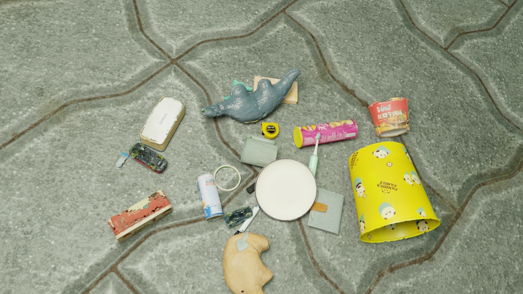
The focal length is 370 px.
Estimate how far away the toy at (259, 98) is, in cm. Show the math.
Edge pixels: (201, 112), (291, 86)
Physical size: about 31.1 cm
Apparent size = sqrt((291 - 201)^2 + (112 - 86)^2) = 94 px
Distance = focal length * physical size / apparent size = 370 * 31.1 / 94 = 122.4 cm
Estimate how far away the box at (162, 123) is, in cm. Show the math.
Edge pixels: (175, 99), (149, 146)
Physical size: about 17.0 cm
Apparent size = sqrt((175 - 149)^2 + (146 - 99)^2) = 54 px
Distance = focal length * physical size / apparent size = 370 * 17.0 / 54 = 116.5 cm
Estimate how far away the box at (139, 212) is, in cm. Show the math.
Edge pixels: (113, 231), (168, 200)
Physical size: about 17.9 cm
Apparent size = sqrt((168 - 113)^2 + (231 - 200)^2) = 63 px
Distance = focal length * physical size / apparent size = 370 * 17.9 / 63 = 105.1 cm
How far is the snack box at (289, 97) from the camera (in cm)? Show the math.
Edge pixels: (253, 86), (297, 93)
Physical size: about 16.1 cm
Apparent size = sqrt((297 - 253)^2 + (93 - 86)^2) = 45 px
Distance = focal length * physical size / apparent size = 370 * 16.1 / 45 = 132.4 cm
